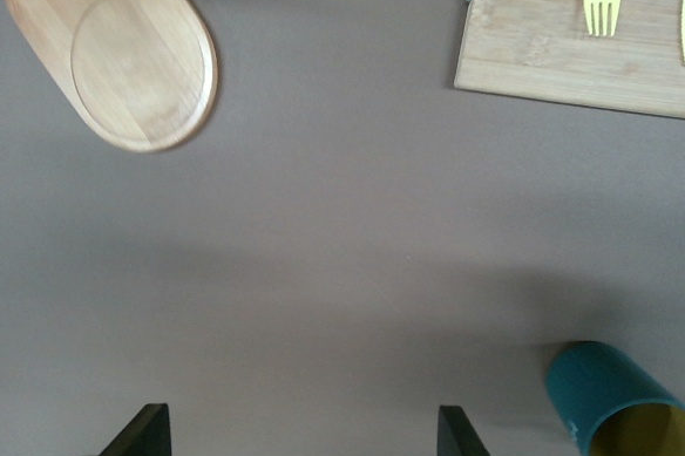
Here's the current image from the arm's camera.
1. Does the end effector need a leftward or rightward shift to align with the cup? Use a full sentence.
To reach the cup, the hand has to go right.
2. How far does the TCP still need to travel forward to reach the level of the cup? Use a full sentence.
Along where the gripper points, the separation between its tips and the cup is 18.8 centimetres.
